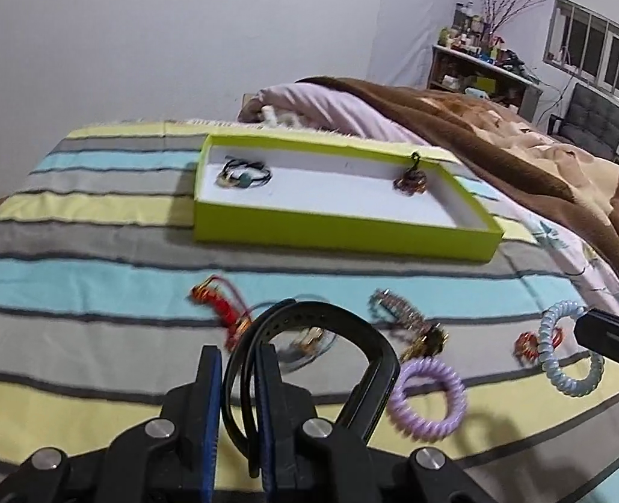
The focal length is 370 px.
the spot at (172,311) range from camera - 21.0 centimeters
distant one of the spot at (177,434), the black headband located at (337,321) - the black headband located at (337,321)
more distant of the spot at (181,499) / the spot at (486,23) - the spot at (486,23)
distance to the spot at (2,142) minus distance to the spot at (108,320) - 66.5 centimeters
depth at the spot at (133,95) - 111.9 centimeters
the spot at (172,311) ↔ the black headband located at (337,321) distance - 12.0 centimeters
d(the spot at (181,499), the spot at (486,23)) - 301.3 centimeters
